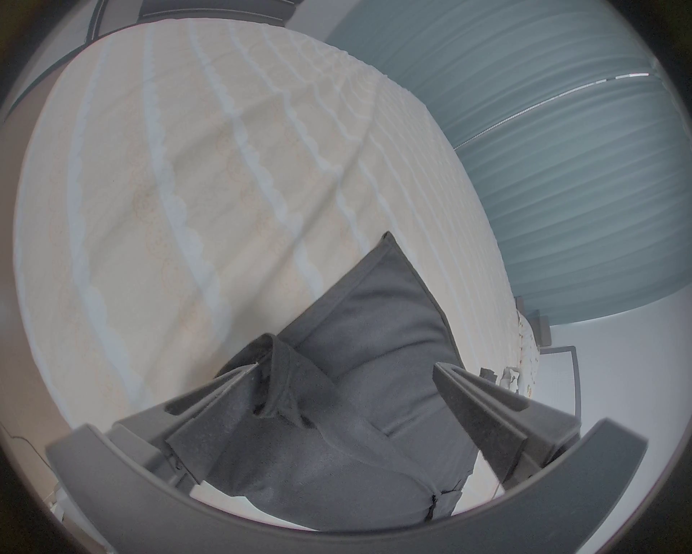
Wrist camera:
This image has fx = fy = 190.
the spot at pixel (x=255, y=262) z-depth (centimetres): 13
deeper of the spot at pixel (x=338, y=188) and the spot at pixel (x=271, y=210): spot at pixel (x=338, y=188)
estimated 3D distance, the spot at pixel (x=318, y=352) to the spot at pixel (x=204, y=246) (centimetres): 11
